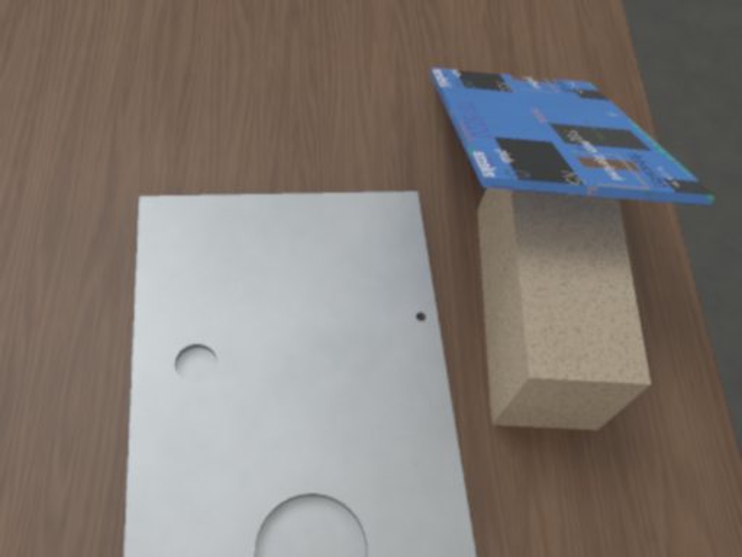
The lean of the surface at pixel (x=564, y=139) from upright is 58 deg.
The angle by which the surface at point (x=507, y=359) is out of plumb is 0 deg.
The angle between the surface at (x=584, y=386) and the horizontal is 88 deg.
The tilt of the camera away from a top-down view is 30 deg.
